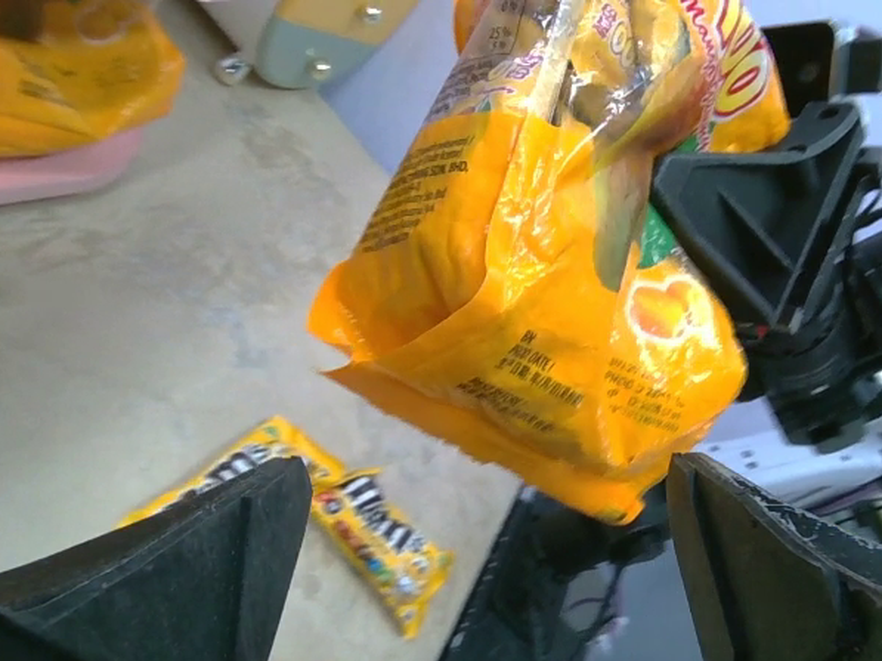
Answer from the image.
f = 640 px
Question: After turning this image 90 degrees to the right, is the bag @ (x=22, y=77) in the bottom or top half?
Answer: top

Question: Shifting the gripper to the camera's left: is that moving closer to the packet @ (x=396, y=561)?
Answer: yes

